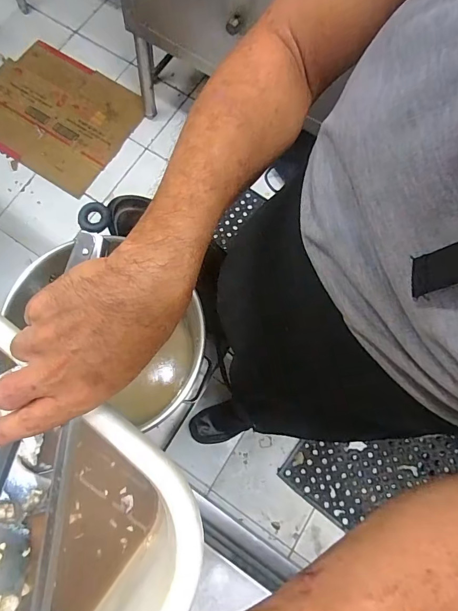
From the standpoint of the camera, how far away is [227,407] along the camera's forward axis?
4.108 feet

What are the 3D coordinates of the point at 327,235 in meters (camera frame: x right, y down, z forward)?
(0.065, -0.051, 0.288)

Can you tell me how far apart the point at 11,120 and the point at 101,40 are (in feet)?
1.70

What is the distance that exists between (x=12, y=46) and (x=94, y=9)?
39.6 cm

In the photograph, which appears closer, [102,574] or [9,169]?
[102,574]

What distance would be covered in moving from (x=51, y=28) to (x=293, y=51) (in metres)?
1.75

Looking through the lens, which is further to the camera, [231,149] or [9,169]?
[9,169]

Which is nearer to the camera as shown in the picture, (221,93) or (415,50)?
(415,50)

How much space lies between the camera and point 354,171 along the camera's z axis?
258 millimetres

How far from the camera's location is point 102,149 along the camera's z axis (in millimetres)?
1459

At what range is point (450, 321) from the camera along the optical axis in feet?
0.76

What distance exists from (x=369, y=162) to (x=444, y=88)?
0.05 m

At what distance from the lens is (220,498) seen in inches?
47.89

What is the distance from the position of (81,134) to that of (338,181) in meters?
1.47

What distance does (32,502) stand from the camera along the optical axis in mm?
362

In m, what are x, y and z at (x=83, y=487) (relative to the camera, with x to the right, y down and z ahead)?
(-0.160, 0.193, 0.392)

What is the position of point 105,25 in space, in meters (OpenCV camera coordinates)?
(-0.546, -1.199, 1.556)

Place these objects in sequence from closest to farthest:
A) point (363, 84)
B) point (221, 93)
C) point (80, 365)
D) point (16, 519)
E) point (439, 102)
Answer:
point (439, 102) → point (80, 365) → point (363, 84) → point (221, 93) → point (16, 519)

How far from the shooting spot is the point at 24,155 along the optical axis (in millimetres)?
1385

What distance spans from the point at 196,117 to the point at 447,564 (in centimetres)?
35.6

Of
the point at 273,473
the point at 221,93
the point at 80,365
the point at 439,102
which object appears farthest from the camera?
the point at 273,473

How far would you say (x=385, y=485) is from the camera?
1271 millimetres

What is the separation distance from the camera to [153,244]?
0.24 metres
